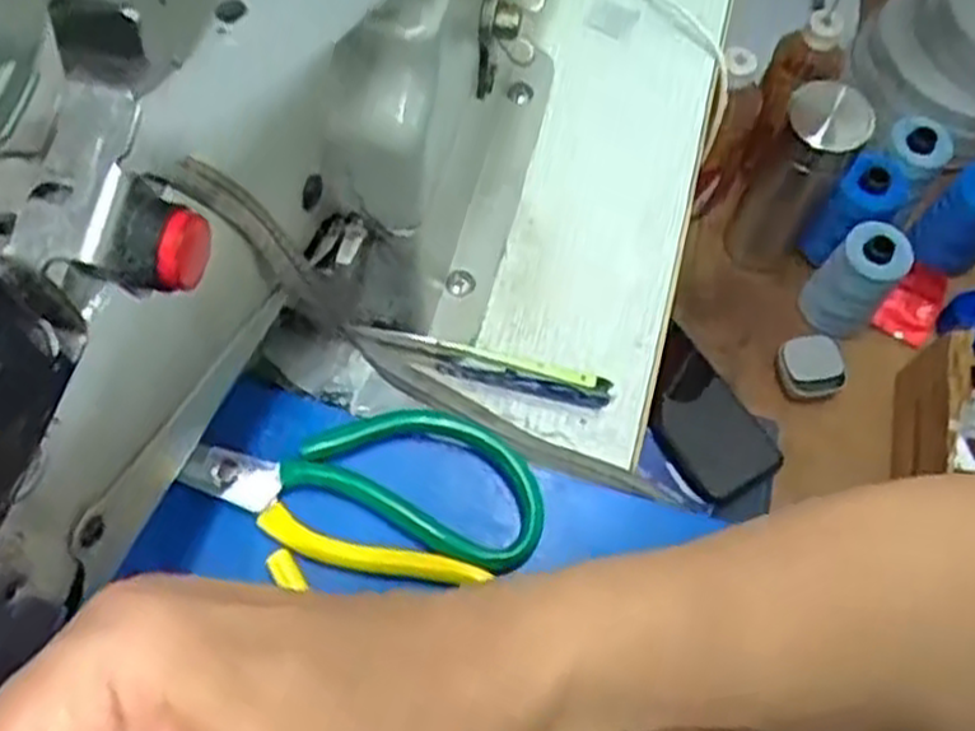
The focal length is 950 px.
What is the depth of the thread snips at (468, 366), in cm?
41.9
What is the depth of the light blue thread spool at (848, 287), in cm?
83.0
